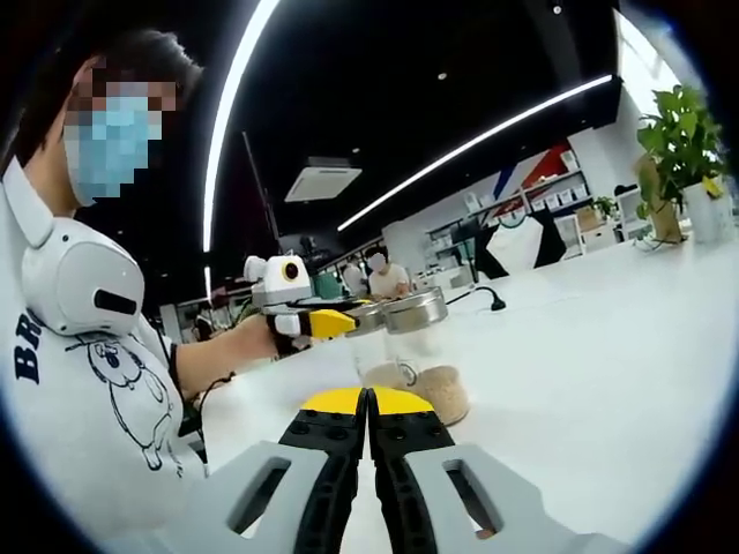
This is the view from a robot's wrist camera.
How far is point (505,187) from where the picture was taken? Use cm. 444.8 centimetres or so.
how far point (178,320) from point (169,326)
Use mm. Just about 297 millimetres.
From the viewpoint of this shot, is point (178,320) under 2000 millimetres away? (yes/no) No
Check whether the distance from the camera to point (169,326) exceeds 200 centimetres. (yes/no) Yes
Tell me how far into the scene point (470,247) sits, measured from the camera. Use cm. Close to 382.9 centimetres.
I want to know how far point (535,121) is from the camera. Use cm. 303.0 centimetres from the camera.
